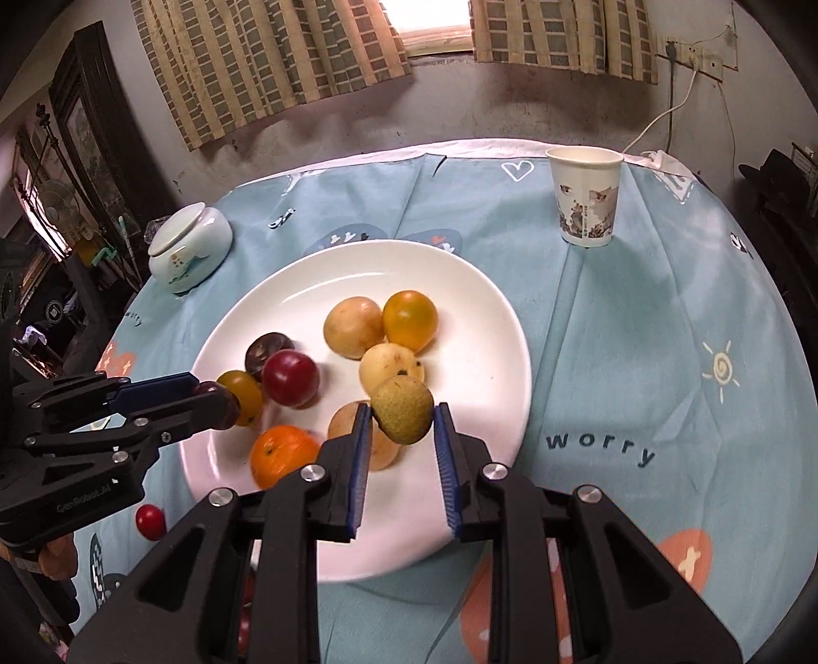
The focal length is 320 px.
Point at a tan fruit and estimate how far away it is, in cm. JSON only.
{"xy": [353, 326], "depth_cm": 20.7}
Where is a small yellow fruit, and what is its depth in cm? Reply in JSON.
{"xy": [384, 360], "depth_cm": 17.6}
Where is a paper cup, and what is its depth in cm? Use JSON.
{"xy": [586, 173], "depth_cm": 19.3}
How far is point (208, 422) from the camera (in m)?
0.13
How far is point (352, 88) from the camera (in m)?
0.63
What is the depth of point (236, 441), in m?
0.20
